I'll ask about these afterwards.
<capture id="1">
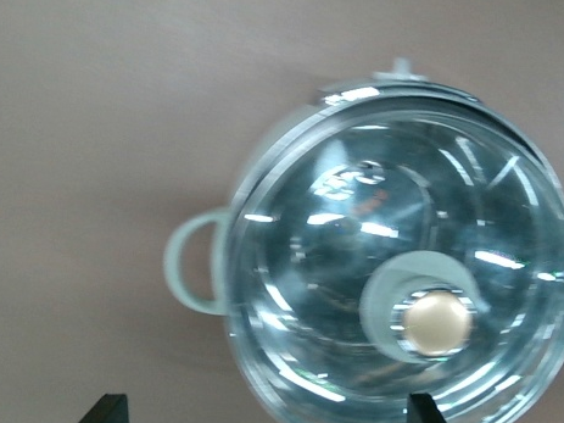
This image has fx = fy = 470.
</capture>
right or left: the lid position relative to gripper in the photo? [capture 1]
right
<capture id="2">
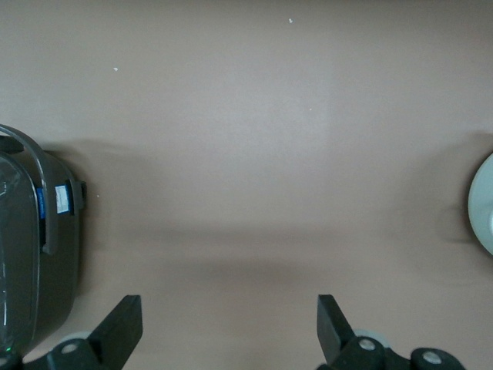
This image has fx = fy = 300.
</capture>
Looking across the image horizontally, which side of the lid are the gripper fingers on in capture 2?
right
